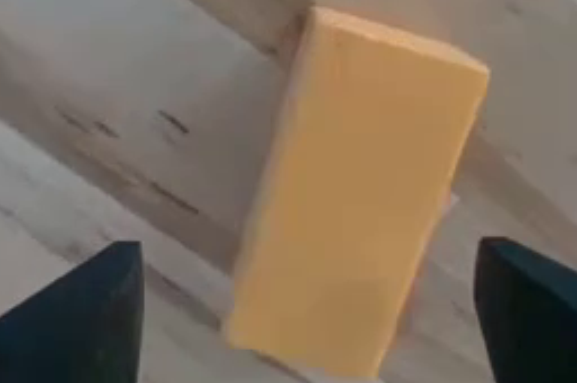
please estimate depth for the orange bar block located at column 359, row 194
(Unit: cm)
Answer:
13 cm.
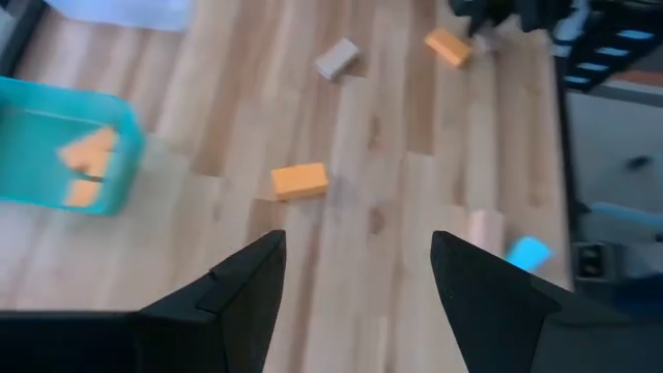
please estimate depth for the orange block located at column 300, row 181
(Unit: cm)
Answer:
39 cm.
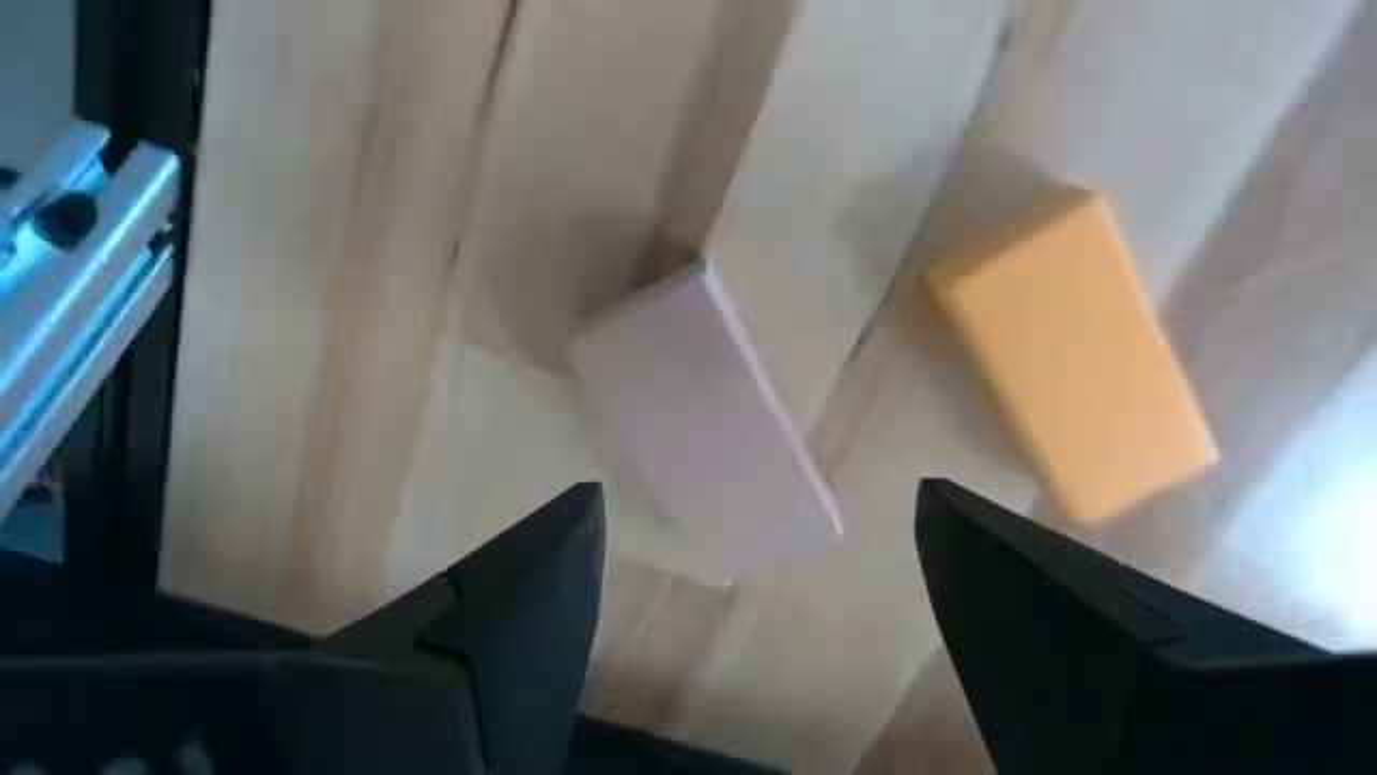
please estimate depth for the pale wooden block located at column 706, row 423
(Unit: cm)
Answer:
15 cm.
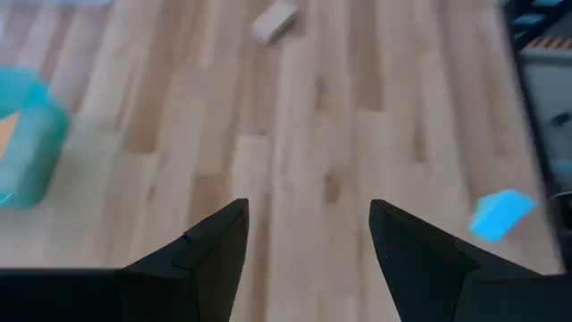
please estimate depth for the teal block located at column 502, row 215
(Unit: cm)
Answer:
30 cm.
